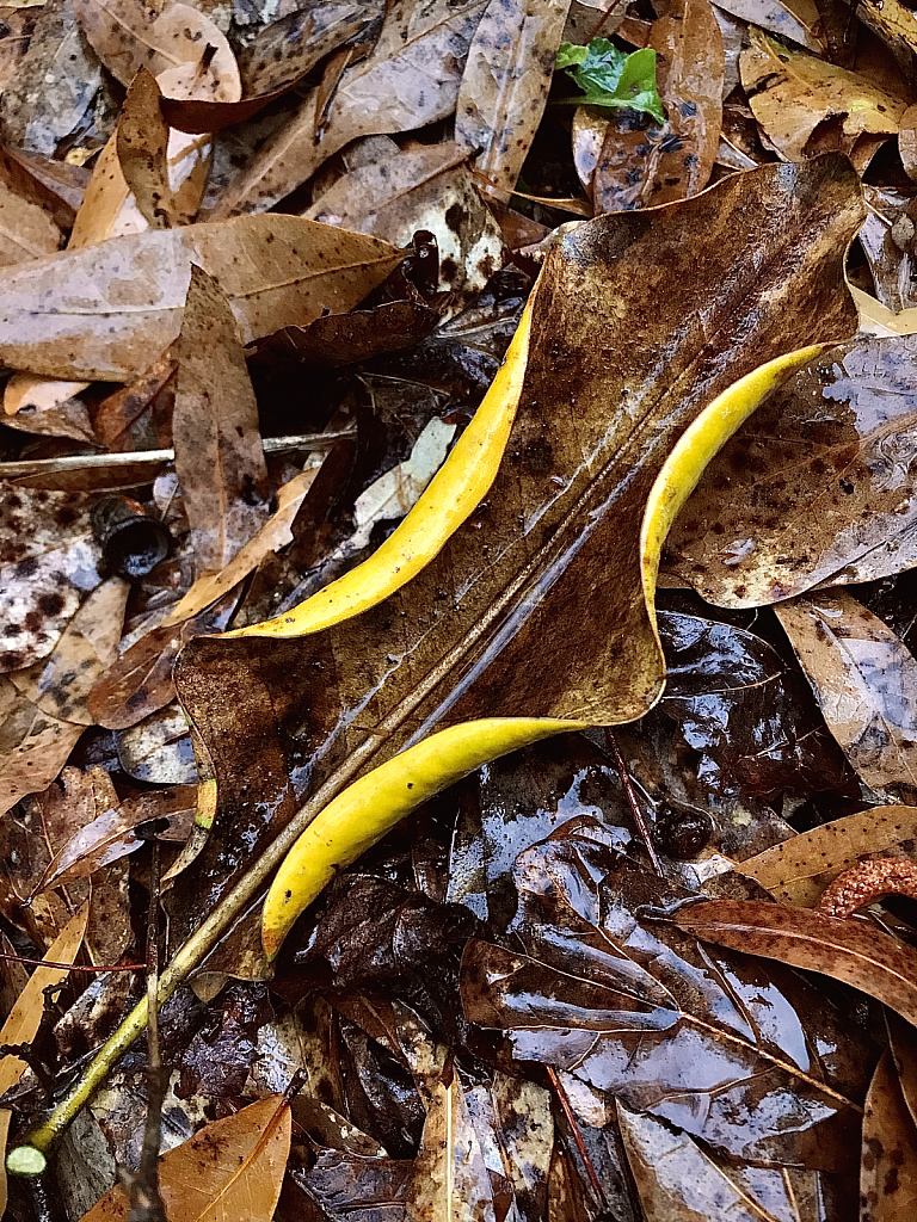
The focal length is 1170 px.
Depth estimate for the green leaf at (613, 76), please. (Unit: mm) Format: JSON
Answer: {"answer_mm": 340}
depth from camera for the thin stick at (633, 801)
(Unit: mm) Format: JSON
Answer: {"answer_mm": 299}
How far from the spot at pixel (106, 283) is the brown speckled leaf at (543, 506)? (Unit: mm) Format: JSON
Answer: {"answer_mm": 137}
Is the distance from the camera to the spot at pixel (110, 57) greater than the distance to the brown speckled leaf at (543, 506)? Format: JSON
Answer: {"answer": true}
Q: distance between the green leaf at (613, 76) and the thin stick at (633, 801)? (Unit: mm) Format: JSON
Answer: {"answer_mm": 208}
